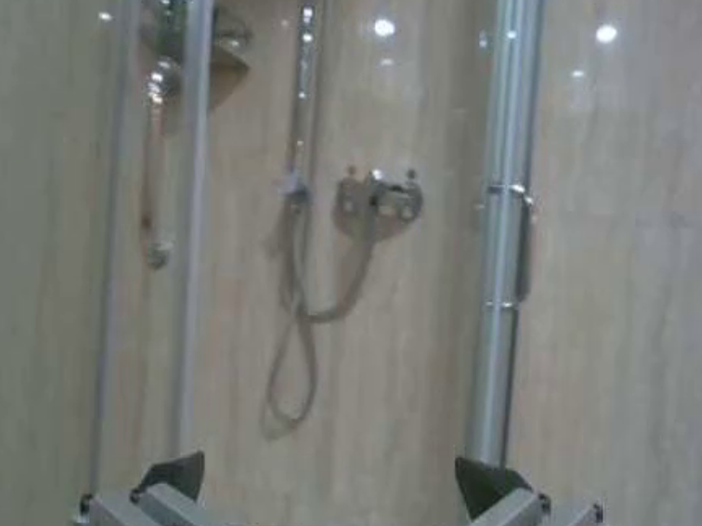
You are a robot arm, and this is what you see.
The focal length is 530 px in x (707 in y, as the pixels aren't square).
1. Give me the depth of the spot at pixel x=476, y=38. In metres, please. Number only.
1.26
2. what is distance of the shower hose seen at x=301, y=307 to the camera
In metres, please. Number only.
1.29
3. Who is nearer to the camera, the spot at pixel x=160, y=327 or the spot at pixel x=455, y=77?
spot at pixel x=160, y=327
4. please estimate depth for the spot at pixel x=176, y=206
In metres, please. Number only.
0.54
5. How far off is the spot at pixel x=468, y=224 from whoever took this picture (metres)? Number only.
1.24
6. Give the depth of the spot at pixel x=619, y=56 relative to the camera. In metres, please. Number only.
1.26
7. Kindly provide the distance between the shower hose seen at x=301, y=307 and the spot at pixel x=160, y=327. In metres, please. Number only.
0.76
